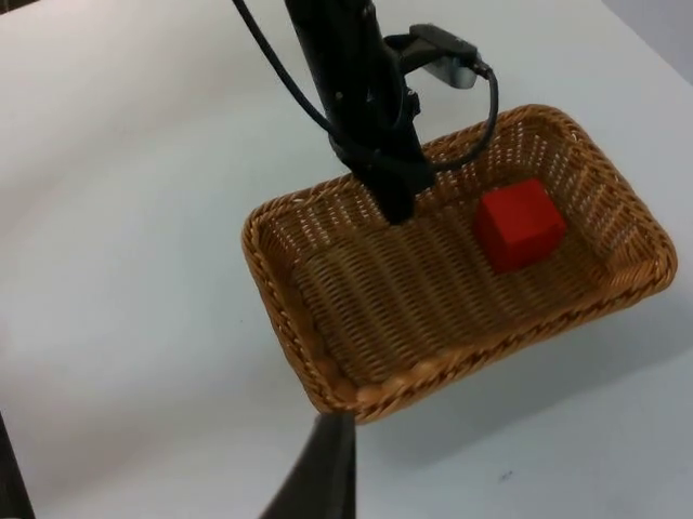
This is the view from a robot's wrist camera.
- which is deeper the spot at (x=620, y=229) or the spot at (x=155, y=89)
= spot at (x=155, y=89)
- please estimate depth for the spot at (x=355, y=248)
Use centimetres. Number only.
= 55.6
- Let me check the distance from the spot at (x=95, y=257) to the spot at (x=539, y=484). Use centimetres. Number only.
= 40.3
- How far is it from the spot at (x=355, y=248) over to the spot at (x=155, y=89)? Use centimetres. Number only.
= 27.1
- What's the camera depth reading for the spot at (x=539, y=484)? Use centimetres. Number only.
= 48.5
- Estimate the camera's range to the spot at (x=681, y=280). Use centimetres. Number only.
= 56.0
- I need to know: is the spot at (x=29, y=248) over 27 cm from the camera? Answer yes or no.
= Yes.
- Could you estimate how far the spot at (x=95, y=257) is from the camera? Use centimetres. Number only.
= 56.9
